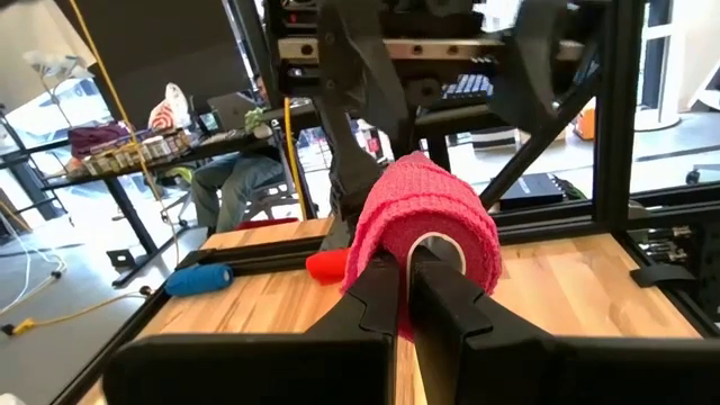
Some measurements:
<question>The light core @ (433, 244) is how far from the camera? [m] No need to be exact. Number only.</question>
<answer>0.1</answer>
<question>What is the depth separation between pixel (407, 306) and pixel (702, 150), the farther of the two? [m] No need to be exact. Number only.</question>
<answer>2.1</answer>
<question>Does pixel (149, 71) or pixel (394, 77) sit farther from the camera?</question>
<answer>pixel (149, 71)</answer>
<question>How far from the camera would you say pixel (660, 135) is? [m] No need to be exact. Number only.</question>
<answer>2.5</answer>
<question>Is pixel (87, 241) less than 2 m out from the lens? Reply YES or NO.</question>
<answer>NO</answer>
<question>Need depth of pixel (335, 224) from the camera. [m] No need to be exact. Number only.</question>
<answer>0.7</answer>
